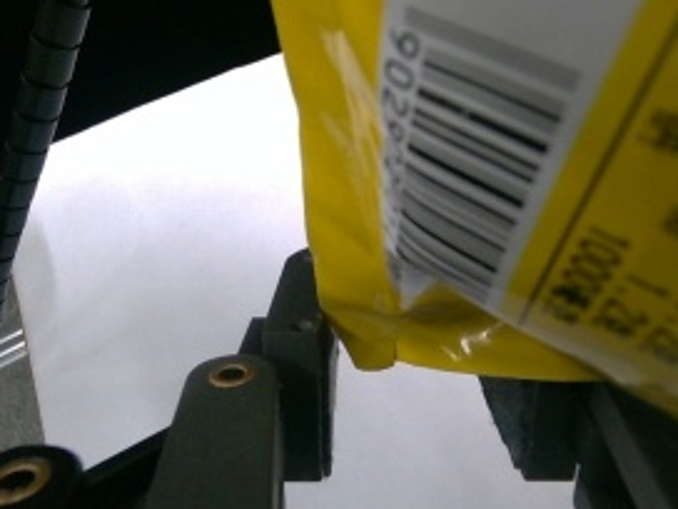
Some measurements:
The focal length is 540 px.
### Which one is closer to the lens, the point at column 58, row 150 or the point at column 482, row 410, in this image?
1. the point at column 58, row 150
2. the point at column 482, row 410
2

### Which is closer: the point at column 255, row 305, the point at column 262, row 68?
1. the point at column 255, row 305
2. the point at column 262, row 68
1

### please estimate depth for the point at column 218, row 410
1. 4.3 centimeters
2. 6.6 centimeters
2

